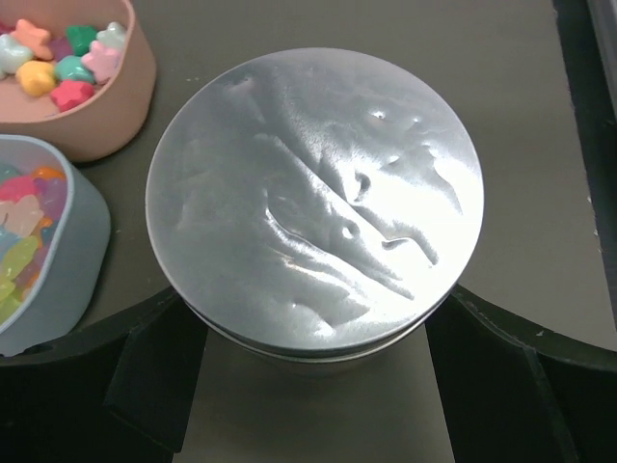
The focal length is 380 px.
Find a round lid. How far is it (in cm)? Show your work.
Pixel: (315, 192)
Opposite edges: (155, 254), (473, 148)
Size in the image = sqrt((473 - 155)**2 + (254 - 148)**2) = 335 px
Actual size ~ 8.1 cm
Depth = focal length * actual size / size in the image = 380 * 8.1 / 335 = 9.2 cm
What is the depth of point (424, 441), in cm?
9.6
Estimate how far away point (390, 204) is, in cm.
8.8
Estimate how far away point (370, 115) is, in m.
0.097
